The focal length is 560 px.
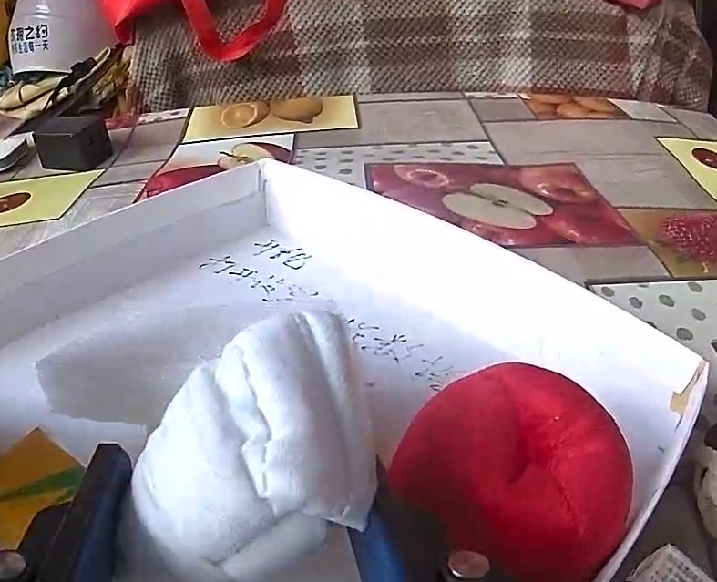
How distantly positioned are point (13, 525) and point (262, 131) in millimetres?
405

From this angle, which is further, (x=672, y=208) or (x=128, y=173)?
(x=128, y=173)

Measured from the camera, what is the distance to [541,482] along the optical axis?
0.122 m

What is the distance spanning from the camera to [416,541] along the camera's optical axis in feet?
0.286

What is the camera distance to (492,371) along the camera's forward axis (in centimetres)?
15.2

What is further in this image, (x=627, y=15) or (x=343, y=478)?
(x=627, y=15)

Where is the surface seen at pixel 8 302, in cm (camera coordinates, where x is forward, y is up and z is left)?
(22.4, -0.4, 16.0)

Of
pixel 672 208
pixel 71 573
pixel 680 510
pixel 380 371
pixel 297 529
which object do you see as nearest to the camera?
pixel 71 573

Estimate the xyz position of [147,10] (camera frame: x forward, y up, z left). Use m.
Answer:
(0.575, 0.339, 0.234)

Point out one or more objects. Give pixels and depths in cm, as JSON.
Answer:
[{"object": "white tray", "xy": [457, 276], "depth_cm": 23.8}, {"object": "white plush toy", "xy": [261, 461], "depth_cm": 8.9}, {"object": "red plush ball", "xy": [515, 471], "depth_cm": 12.7}]

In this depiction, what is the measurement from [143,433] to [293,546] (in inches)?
4.64

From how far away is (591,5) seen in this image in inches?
21.41

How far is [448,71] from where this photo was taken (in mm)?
625

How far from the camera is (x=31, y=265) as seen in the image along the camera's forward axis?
22.9 cm

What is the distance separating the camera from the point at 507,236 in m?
0.309

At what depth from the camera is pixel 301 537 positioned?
0.291ft

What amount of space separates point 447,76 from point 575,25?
0.556 feet

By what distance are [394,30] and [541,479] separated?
1.931 feet
